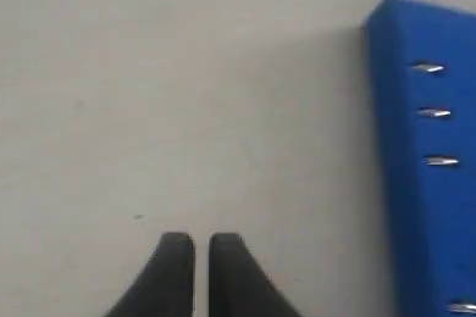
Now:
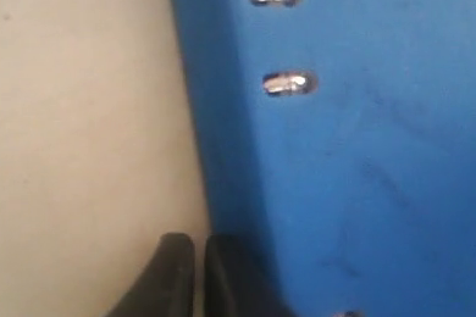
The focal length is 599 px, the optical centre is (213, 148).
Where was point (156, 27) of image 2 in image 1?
[355, 134]
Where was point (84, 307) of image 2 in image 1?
[293, 280]
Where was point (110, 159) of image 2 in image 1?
[318, 202]
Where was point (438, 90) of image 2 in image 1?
out of view
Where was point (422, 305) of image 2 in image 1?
out of view
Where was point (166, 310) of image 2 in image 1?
on the gripper
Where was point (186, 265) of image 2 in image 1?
on the gripper
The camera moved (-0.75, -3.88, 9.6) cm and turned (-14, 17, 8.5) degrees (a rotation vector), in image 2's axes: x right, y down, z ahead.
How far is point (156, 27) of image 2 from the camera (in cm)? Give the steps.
Match in image 1: (355, 134)
Lens distortion: small
Corrected for the turn = (355, 134) rotated by (14, -17, -8.5) degrees = (162, -23)
Shift in y = -23 - 27 = -50 px
Pixels from centre = -23 - 148 = -171 px
Depth = (focal length * move down - pixels from centre * move ahead) / shift = (599 * (-3.88) - (-171) * 9.6) / (-50) = (-2324.12 - (-1641.6)) / (-50) = -682.52 / (-50) = 13.7 cm
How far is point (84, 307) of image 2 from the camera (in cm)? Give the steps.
Match in image 1: (293, 280)
Lens distortion: small
Corrected for the turn = (293, 280) rotated by (14, -17, -8.5) degrees = (121, 131)
Shift in y = 131 - 307 = -176 px
Pixels from centre = 131 - 148 = -17 px
Depth = (focal length * move down - pixels from centre * move ahead) / shift = (599 * (-3.88) - (-17) * 9.6) / (-176) = (-2324.12 - (-163.2)) / (-176) = -2160.92 / (-176) = 12.3 cm
